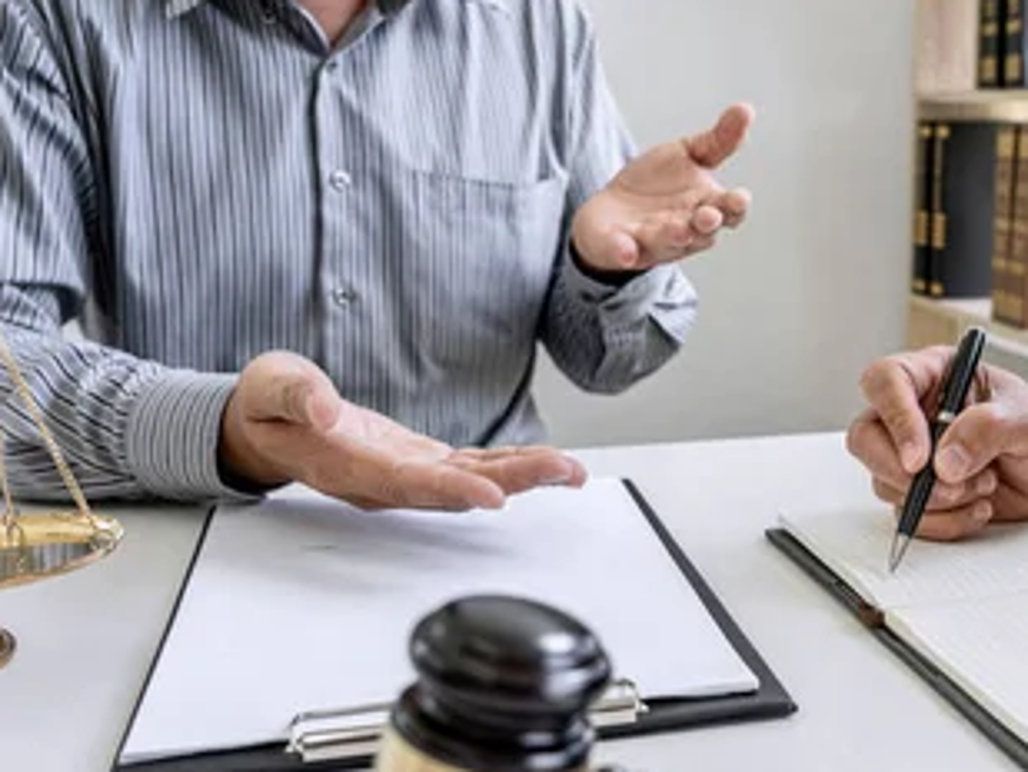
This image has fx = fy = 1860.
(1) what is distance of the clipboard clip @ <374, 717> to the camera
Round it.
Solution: Depth: 63 centimetres.
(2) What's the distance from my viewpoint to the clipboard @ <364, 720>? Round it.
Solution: 62 centimetres or so.
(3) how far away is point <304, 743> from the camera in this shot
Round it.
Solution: The camera is 61 centimetres from point <304, 743>.
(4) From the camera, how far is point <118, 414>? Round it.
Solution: The camera is 90 centimetres from point <118, 414>.
